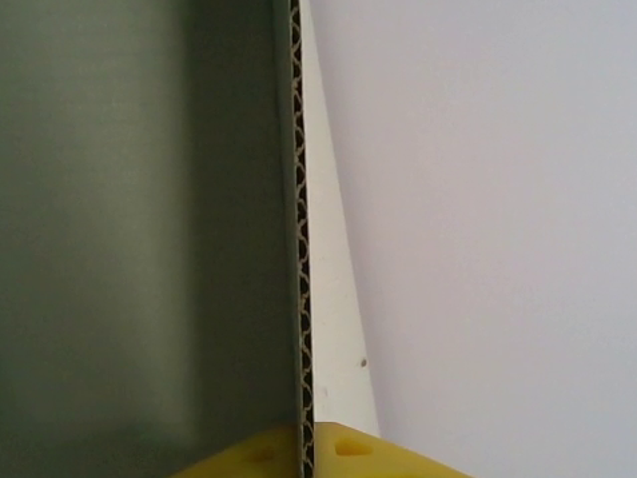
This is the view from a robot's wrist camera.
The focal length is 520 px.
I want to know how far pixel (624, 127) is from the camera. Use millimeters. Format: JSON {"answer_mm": 437}
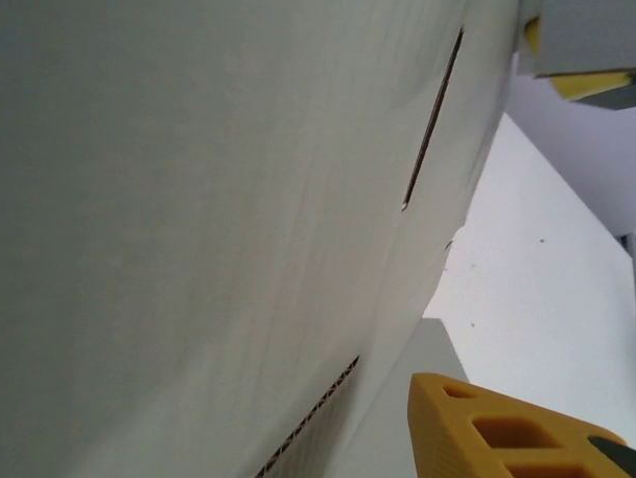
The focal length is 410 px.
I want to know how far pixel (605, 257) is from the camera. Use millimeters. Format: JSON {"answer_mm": 539}
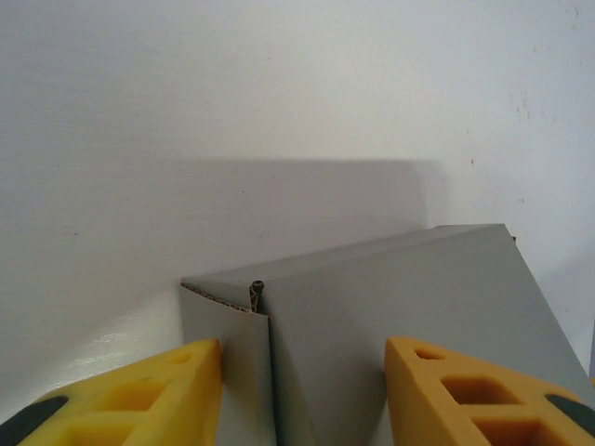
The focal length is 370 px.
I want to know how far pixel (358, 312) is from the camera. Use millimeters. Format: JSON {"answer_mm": 100}
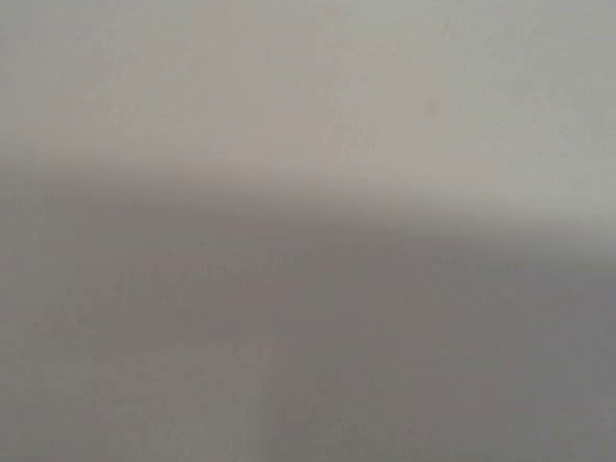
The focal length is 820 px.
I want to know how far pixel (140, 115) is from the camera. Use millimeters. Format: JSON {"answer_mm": 186}
